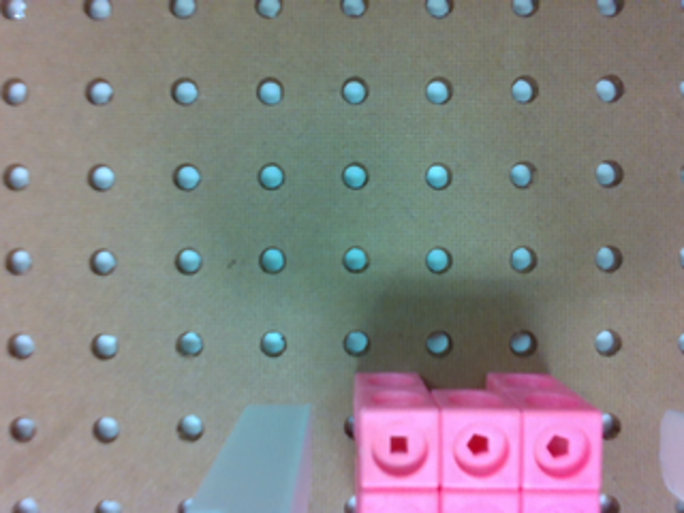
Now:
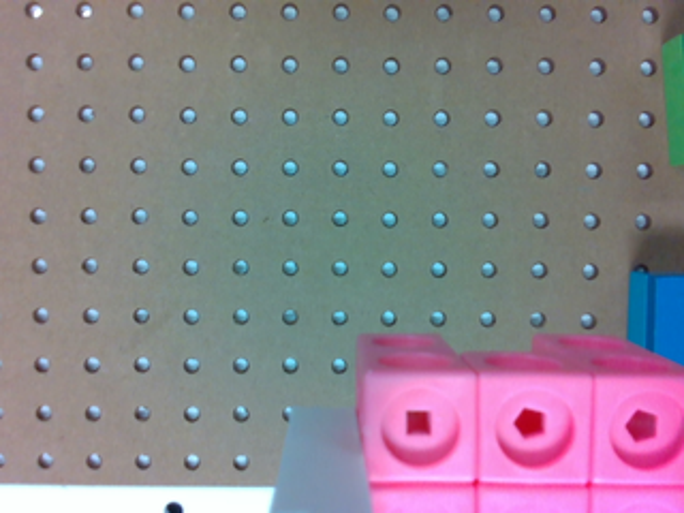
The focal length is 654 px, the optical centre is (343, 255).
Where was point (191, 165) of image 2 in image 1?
[104, 175]
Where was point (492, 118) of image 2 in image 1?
[609, 88]
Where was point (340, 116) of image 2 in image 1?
[355, 89]
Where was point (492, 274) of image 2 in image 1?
[613, 349]
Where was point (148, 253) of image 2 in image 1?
[34, 323]
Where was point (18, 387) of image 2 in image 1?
out of view
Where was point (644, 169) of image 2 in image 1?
out of view
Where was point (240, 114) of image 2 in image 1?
[186, 87]
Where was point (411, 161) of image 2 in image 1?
[474, 162]
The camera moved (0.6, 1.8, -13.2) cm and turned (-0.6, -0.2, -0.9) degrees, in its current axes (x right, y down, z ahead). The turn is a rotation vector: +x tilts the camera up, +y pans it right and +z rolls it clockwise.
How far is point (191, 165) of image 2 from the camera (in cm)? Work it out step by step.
In image 1: (104, 175)
Lens distortion: small
With the camera's turn undone = (104, 175) rotated by (0.6, 0.2, 0.9) degrees = (108, 164)
Parallax in x = 108 - 191 = -83 px
Pixels from centre = 108 - 343 = -235 px
Depth = (focal length * move right - pixels from centre * move ahead) / parallax = (654 * 0.6 - (-235) * (-13.2)) / (-83) = (392.4 - 3102) / (-83) = -2709.6 / (-83) = 32.6 cm
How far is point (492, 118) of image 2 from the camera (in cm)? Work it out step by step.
In image 1: (609, 88)
Lens distortion: small
With the camera's turn undone = (609, 88) rotated by (0.6, 0.2, 0.9) degrees = (615, 85)
Parallax in x = 615 - 492 = 123 px
Pixels from centre = 615 - 343 = 272 px
Depth = (focal length * move right - pixels from centre * move ahead) / parallax = (654 * 0.6 - 272 * (-13.2)) / 123 = (392.4 - (-3590.4)) / 123 = 3982.8 / 123 = 32.4 cm
